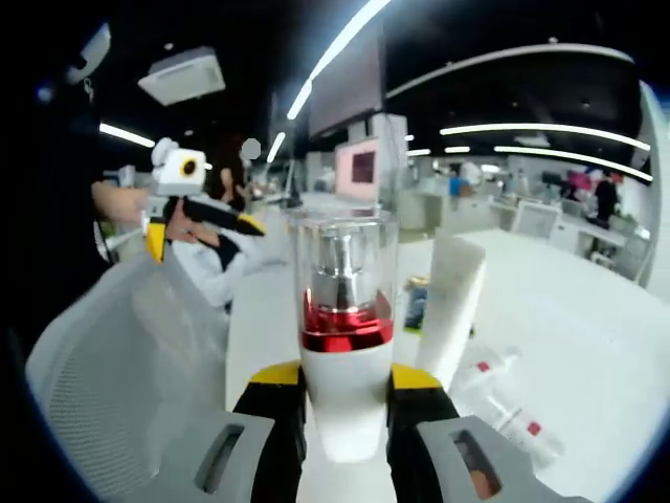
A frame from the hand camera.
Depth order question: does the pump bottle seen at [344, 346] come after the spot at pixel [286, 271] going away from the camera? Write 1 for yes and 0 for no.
0

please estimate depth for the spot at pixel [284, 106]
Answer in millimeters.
Roughly 3236 millimeters.

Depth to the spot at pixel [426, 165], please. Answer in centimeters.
The spot at pixel [426, 165] sits about 451.5 centimeters away.

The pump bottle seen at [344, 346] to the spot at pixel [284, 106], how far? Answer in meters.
Just about 4.437 meters.

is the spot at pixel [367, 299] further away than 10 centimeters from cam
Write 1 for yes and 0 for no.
0

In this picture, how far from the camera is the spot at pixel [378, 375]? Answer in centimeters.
Roughly 8.2 centimeters from the viewpoint.

